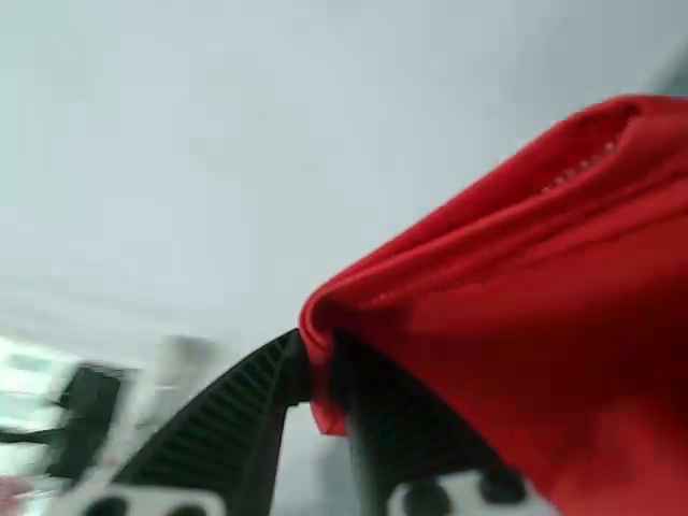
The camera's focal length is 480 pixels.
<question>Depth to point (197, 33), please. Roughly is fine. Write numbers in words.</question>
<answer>Fourteen inches.</answer>
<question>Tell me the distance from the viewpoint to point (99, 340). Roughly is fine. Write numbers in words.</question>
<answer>Twenty inches.</answer>
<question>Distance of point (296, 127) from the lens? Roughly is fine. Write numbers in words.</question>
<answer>Sixteen inches.</answer>
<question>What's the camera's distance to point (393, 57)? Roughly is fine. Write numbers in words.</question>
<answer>Fifteen inches.</answer>
